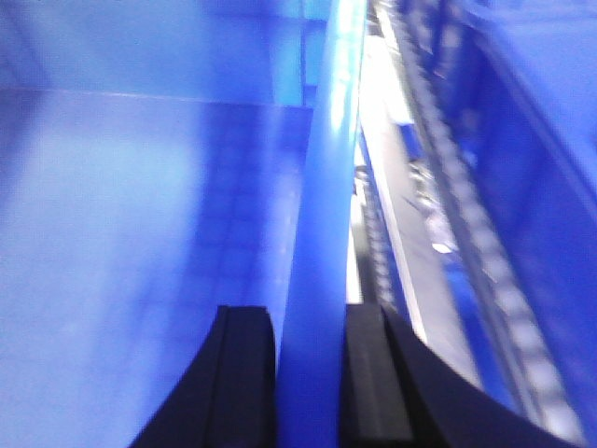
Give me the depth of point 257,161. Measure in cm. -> Approx. 34.5 cm.
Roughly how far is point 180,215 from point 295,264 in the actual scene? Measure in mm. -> Approx. 211 mm.
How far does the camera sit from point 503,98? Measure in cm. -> Approx. 42.8 cm.
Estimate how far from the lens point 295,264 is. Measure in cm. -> Approx. 11.8 cm.
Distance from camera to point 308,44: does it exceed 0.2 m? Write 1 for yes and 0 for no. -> 1
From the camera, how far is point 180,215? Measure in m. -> Approx. 0.313 m.
